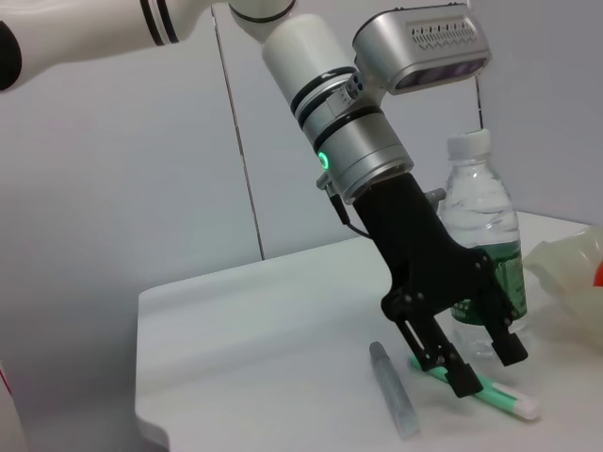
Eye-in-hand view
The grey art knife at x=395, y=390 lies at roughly 42.0 centimeters from the camera.
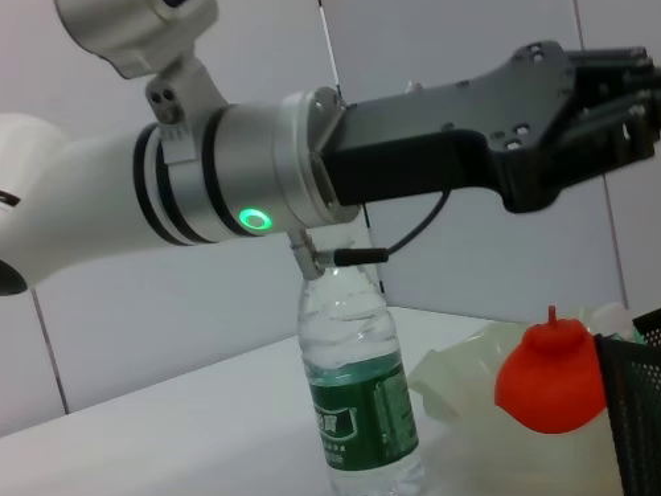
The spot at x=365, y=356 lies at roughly 47.4 centimeters from the camera.
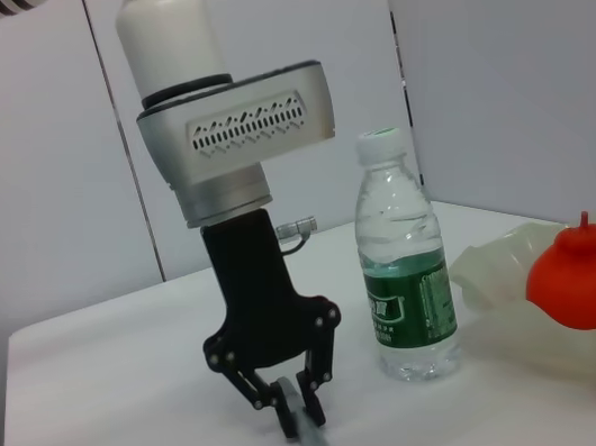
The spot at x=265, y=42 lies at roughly 90.6 centimeters from the camera.
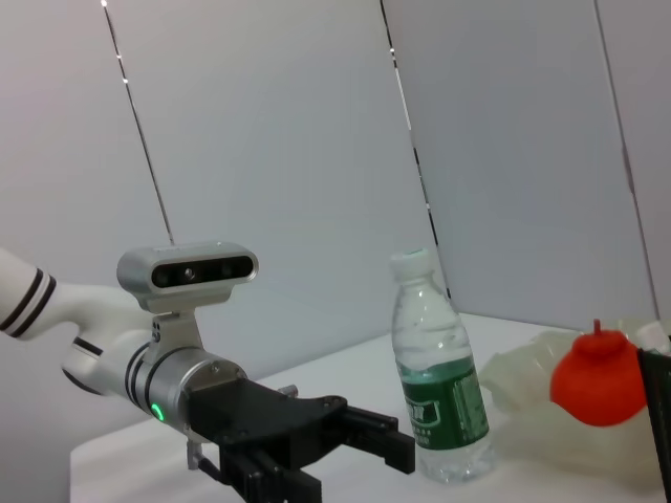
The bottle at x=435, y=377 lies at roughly 48.5 centimeters from the camera.
